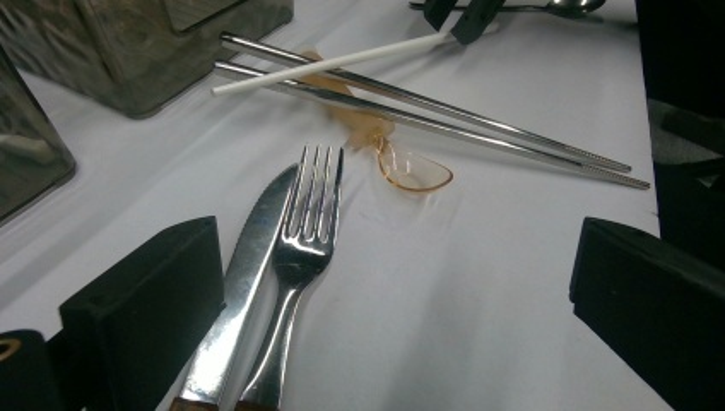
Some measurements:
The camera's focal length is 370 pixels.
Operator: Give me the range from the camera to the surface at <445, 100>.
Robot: The surface at <445, 100> sits about 232 millimeters away.
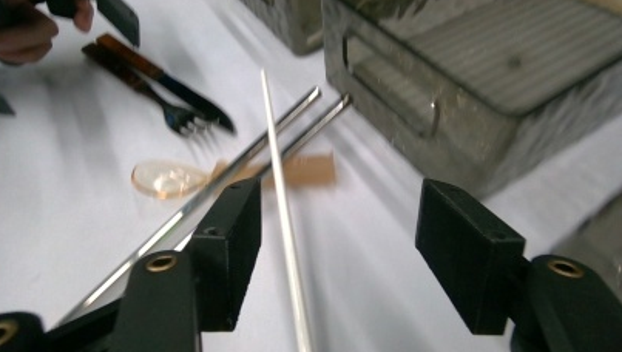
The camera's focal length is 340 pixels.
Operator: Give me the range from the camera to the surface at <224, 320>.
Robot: The surface at <224, 320> sits about 73 millimeters away.
